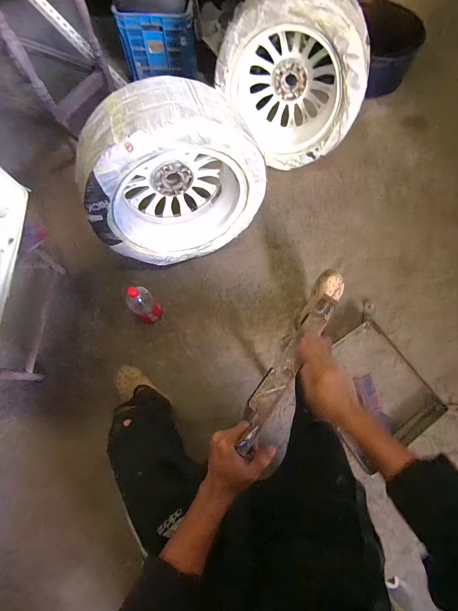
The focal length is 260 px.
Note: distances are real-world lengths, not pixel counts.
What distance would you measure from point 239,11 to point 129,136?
0.82m

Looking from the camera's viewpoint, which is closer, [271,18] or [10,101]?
[271,18]

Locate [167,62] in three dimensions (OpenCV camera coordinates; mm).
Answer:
(-352, -1387, 1498)

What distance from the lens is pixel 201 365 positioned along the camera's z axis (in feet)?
3.44

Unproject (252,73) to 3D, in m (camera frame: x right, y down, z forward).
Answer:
(0.106, -1.049, 1.187)

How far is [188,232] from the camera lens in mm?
1089

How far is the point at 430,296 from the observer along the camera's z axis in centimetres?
114.9

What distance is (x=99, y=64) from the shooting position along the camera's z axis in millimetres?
1317

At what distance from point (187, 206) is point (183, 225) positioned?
114 mm

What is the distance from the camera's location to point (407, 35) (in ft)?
4.85

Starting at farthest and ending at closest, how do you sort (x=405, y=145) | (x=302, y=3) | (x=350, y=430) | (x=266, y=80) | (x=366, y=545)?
1. (x=405, y=145)
2. (x=266, y=80)
3. (x=302, y=3)
4. (x=366, y=545)
5. (x=350, y=430)

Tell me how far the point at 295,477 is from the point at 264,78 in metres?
1.53

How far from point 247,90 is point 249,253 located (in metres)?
0.79

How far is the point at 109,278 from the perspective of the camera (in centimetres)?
113.0

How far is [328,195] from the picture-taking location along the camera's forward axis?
52.40 inches

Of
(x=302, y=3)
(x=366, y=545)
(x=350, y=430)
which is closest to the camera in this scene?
(x=350, y=430)

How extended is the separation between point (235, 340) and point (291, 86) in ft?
3.86

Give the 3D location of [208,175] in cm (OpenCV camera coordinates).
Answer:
(-8.0, -50.3, 101.9)

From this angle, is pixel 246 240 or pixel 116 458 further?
pixel 246 240

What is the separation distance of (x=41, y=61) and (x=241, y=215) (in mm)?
1515

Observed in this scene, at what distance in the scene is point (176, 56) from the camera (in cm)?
145.3

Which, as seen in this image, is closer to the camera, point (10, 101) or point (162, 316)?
point (162, 316)

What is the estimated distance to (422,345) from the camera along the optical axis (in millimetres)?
1064
